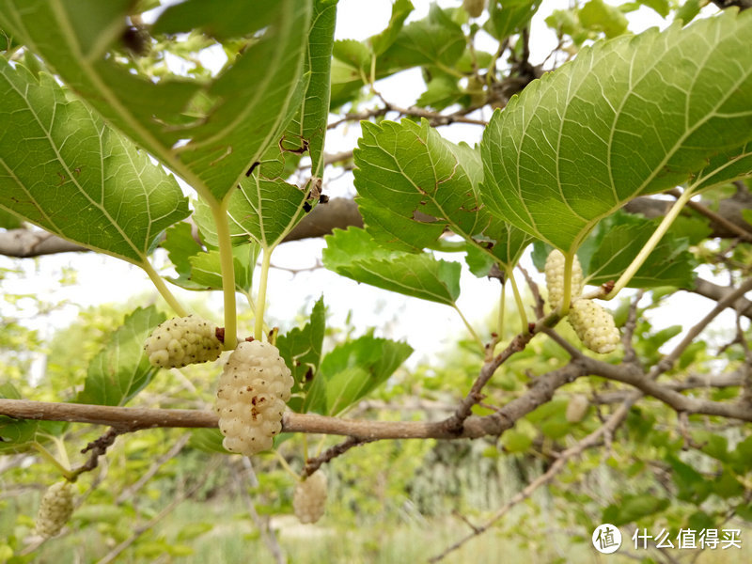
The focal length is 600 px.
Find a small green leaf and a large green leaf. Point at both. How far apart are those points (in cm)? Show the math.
Small green leaf: pixel (391, 267), depth ~ 18.6 cm
Large green leaf: pixel (426, 191), depth ~ 15.4 cm
Gap in the image plane ~ 2.0 cm
Depth gap = 18.6 - 15.4 = 3.2 cm
Straight-line distance = sqrt(gap in the image plane**2 + depth gap**2) = sqrt(2.0**2 + 3.2**2) = 3.8 cm
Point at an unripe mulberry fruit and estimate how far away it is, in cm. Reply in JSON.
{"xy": [252, 398], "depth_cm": 12.9}
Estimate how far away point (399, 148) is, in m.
0.146
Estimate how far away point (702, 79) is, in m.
0.109
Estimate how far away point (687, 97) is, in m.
0.111
